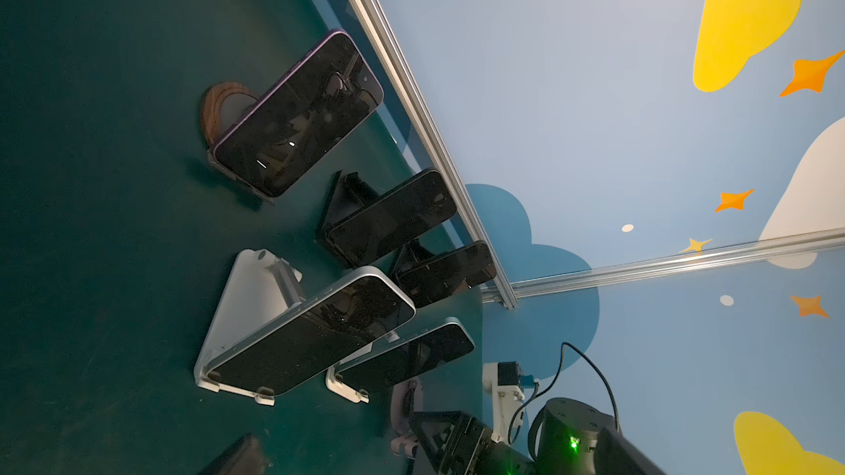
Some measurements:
Need to know how long the phone at (322,99) is before moving on. (Unit: cm)
Answer:
The longest side of the phone at (322,99) is approximately 14.3 centimeters.
What's the camera depth reading for the phone at (322,99) in cm?
Answer:
The phone at (322,99) sits 26.9 centimeters from the camera.
